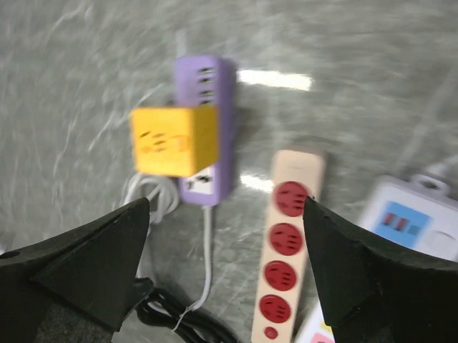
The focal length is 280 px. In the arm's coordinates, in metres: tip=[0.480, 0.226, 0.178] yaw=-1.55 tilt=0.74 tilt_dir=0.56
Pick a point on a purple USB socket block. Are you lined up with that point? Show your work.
Purple USB socket block: at (205, 78)
Spot straight below the gripper: (289, 157)
Gap right in the image ≈ -0.087 m
Gap up in the image ≈ 0.073 m
Image right, in the arm's axes = (cos(yaw), sin(yaw)) = (cos(-1.55), sin(-1.55)) = (0.021, -1.000)
Image up, in the arm's axes = (-sin(yaw), cos(yaw)) = (1.000, 0.021)
Move = gap right × image right + gap up × image up = -0.087 × (0.021, -1.000) + 0.073 × (1.000, 0.021) = (0.071, 0.089) m
Goal = tip + move = (0.480, 0.226) + (0.071, 0.089) = (0.551, 0.315) m
Distance to move = √(0.071² + 0.089²) = 0.114 m
Lined up (within 0.02 m)? 0.114 ≥ 0.02, so no
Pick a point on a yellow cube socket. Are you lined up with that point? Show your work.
Yellow cube socket: at (175, 141)
Spot straight below the gripper: (289, 157)
Gap right in the image ≈ -0.082 m
Gap up in the image ≈ 0.019 m
Image right, in the arm's axes = (cos(yaw), sin(yaw)) = (cos(-1.55), sin(-1.55)) = (0.021, -1.000)
Image up, in the arm's axes = (-sin(yaw), cos(yaw)) = (1.000, 0.021)
Move = gap right × image right + gap up × image up = -0.082 × (0.021, -1.000) + 0.019 × (1.000, 0.021) = (0.017, 0.082) m
Goal = tip + move = (0.480, 0.226) + (0.017, 0.082) = (0.497, 0.308) m
Distance to move = √(0.017² + 0.082²) = 0.084 m
Lined up (within 0.02 m)? 0.084 ≥ 0.02, so no
